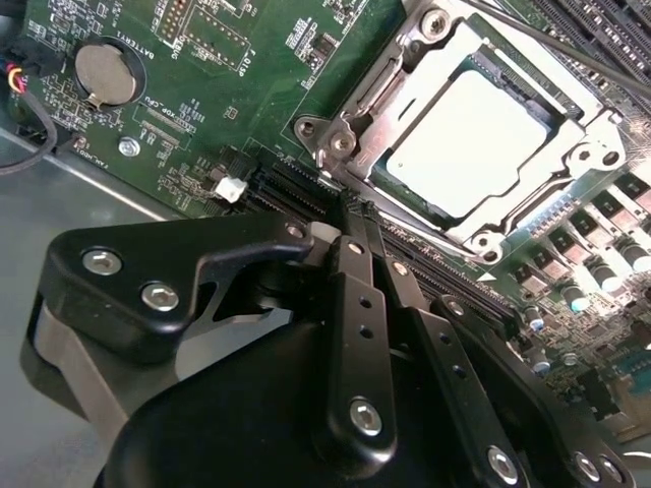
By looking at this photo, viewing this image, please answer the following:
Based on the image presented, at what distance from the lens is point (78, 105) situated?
147mm

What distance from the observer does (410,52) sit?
12.5 centimetres

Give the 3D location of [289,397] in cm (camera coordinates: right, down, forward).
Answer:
(-0.6, 2.6, 6.9)

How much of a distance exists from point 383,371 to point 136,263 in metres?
0.05

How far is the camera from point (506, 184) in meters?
0.14

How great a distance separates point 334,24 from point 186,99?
57 mm

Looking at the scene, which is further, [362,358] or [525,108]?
[525,108]

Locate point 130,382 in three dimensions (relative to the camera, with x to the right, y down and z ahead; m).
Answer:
(-0.031, 0.023, 0.065)

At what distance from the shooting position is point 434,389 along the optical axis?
79mm

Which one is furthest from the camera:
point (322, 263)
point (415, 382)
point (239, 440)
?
point (322, 263)

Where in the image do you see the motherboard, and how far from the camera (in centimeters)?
[204,113], 14.5 centimeters

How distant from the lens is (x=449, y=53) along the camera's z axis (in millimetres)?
122

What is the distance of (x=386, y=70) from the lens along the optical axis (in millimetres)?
126

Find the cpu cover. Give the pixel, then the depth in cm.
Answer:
(388, 96), 13.1 cm

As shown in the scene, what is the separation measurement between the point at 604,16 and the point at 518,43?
0.02 m

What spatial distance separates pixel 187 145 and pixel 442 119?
9.3 cm

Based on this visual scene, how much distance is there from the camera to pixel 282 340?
8.0cm

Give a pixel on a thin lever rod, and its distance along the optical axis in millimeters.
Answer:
[549,40], 122 millimeters

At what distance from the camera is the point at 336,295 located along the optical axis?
92 mm
